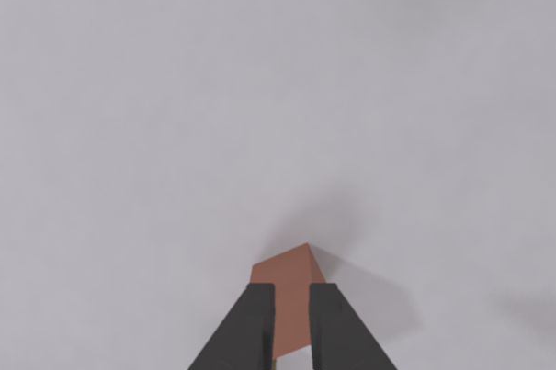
- the block located at (289,295) fingertip range: 0.062m
- the spot at (67,45) fingertip range: 0.162m
- the spot at (442,345) fingertip range: 0.161m
